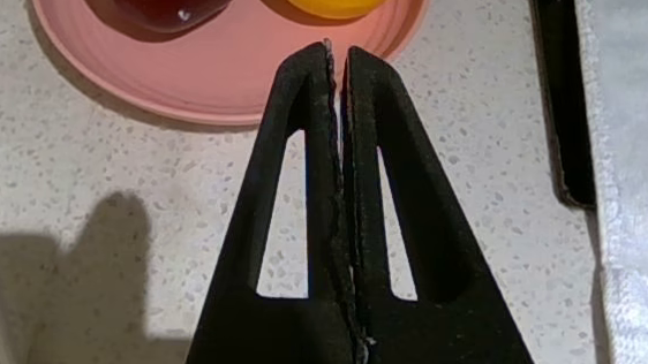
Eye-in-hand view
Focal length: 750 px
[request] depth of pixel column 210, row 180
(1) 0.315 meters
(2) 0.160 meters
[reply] 1
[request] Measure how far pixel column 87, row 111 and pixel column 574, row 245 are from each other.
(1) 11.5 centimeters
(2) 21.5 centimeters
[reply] 2
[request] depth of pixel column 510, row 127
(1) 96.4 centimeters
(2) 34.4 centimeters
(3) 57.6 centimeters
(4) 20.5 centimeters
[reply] 2
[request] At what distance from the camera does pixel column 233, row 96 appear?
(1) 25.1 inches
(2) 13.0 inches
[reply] 2
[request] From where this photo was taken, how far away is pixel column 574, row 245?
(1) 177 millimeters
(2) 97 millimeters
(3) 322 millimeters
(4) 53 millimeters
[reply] 3
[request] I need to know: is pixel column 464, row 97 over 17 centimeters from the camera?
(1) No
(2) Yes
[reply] 2
